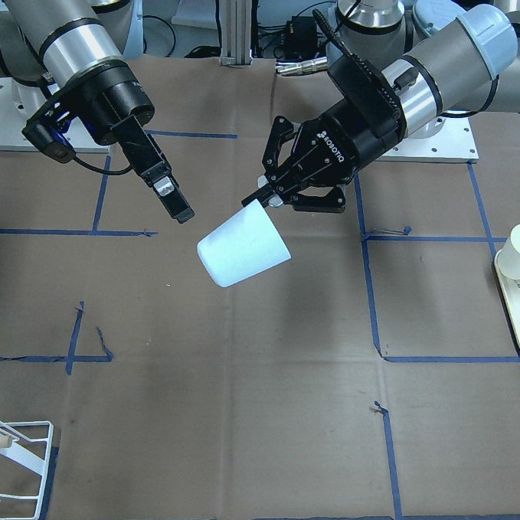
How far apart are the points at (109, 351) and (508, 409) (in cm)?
63.3
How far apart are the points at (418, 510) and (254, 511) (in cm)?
23.1
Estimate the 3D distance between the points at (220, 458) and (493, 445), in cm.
40.8
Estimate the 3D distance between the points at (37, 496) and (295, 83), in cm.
90.5
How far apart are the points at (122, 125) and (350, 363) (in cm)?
51.9
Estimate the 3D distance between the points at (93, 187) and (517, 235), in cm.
77.5
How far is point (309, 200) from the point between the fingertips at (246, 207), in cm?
7.2
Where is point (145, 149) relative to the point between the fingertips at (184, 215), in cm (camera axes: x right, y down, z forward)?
-2.5, -5.4, -7.9
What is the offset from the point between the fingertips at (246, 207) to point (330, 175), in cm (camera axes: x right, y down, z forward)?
9.2, -3.2, -1.8
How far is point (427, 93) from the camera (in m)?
0.55
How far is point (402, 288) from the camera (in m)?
0.93
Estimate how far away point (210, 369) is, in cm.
84.0
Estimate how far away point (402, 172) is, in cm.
107.3
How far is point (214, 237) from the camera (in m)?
0.57
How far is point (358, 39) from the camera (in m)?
0.92
